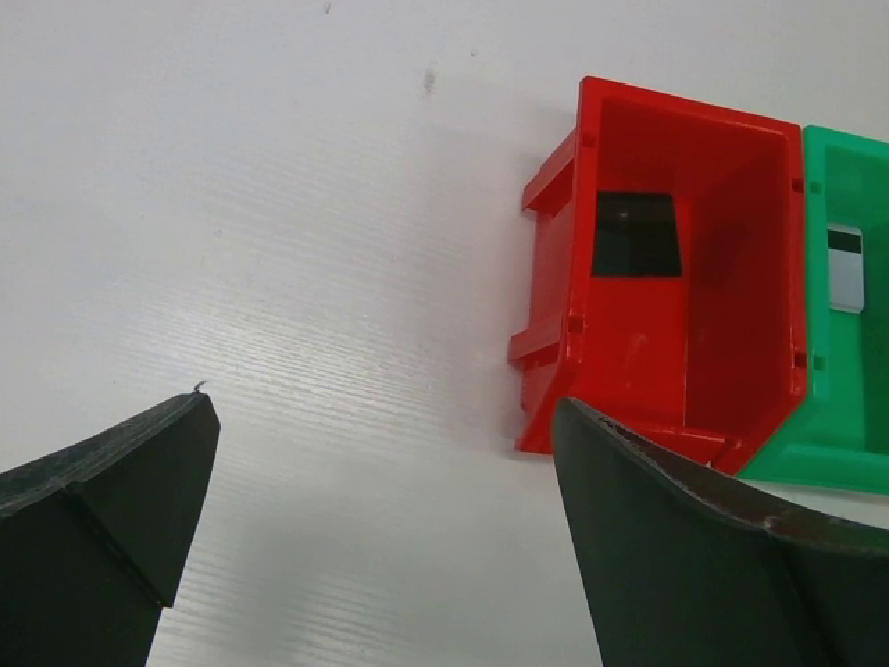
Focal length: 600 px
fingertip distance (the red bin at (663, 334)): 25 centimetres
